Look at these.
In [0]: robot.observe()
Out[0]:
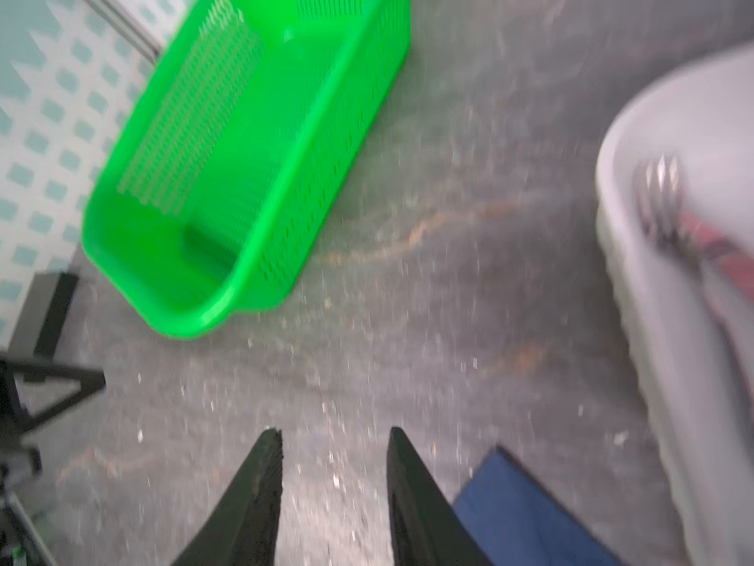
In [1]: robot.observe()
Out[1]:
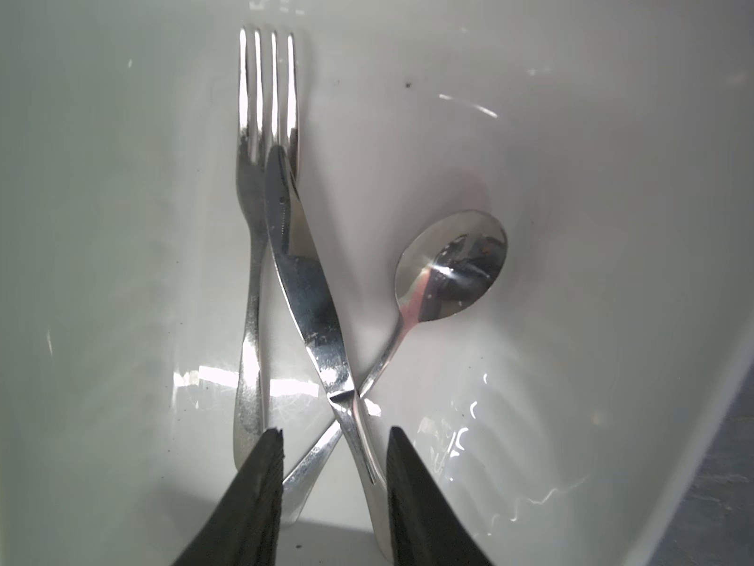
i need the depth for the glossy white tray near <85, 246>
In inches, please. 3.4
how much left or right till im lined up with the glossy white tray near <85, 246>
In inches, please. left: 2.7
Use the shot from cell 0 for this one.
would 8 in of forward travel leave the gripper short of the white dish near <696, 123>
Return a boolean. false
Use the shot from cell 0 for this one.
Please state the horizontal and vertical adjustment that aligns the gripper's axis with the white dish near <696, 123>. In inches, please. right: 7.8, then up: 3.0
